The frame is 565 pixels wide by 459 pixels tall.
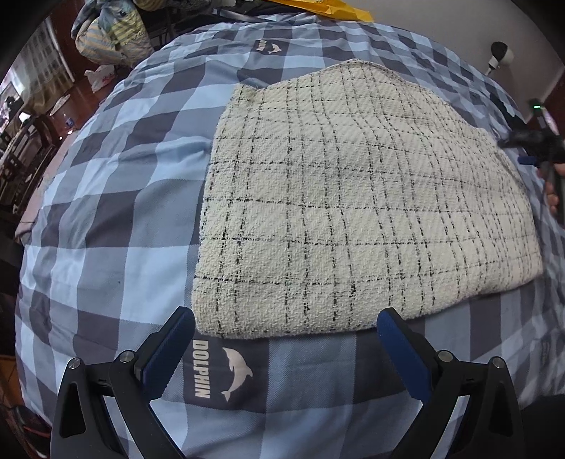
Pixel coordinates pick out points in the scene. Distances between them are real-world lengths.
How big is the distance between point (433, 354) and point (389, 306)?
8.8 cm

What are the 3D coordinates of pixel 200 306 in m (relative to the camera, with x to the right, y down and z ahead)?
(-0.053, 0.049, 0.129)

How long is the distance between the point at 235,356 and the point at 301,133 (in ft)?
0.698

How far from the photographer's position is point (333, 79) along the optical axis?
0.252m

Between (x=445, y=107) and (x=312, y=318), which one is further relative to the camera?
(x=445, y=107)

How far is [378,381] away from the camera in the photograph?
0.465 feet

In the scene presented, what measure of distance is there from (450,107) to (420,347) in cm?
38.7

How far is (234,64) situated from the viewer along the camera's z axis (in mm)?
310

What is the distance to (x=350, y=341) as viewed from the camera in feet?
0.515

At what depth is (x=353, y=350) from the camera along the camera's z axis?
154 mm

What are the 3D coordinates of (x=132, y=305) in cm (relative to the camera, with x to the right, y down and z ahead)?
(-14.1, 6.8, 16.2)

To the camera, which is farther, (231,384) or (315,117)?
(315,117)

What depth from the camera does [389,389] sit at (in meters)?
0.138

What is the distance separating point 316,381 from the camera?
143 mm

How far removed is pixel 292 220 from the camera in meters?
0.165

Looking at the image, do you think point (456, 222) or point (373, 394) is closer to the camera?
point (373, 394)

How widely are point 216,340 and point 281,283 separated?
75mm

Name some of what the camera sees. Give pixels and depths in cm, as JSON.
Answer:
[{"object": "blue plaid bedcover", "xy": [104, 211], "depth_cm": 19.6}]
